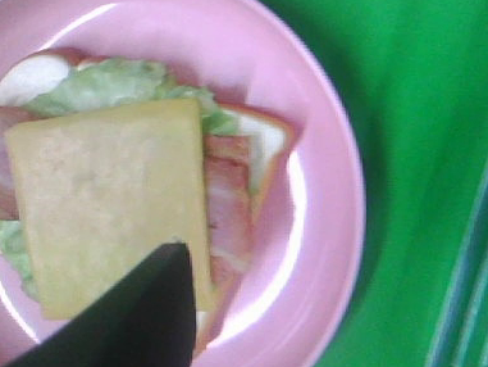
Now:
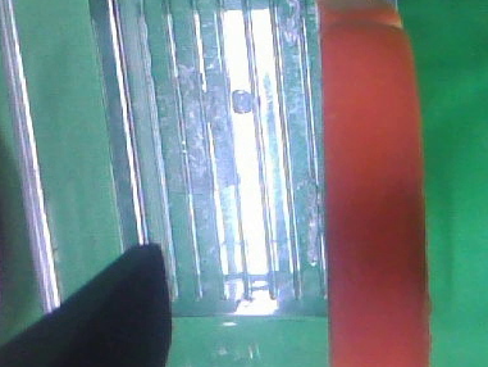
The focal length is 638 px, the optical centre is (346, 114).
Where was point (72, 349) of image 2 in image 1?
on the gripper
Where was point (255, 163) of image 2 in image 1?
out of view
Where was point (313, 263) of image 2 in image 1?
out of view
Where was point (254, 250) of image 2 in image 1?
out of view
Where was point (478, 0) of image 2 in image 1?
out of view
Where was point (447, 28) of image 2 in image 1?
out of view
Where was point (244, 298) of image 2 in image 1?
out of view
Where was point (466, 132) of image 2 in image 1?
out of view
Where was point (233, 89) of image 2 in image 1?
out of view
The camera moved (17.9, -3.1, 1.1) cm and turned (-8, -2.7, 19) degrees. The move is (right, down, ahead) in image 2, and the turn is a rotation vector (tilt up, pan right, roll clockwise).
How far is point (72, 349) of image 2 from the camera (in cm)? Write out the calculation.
Match in image 1: it moves with the camera, so can't triangulate
Estimated depth ≈ 8.2 cm
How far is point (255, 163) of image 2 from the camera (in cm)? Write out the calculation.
Match in image 1: out of view, so can't triangulate
Estimated depth ≈ 26.5 cm
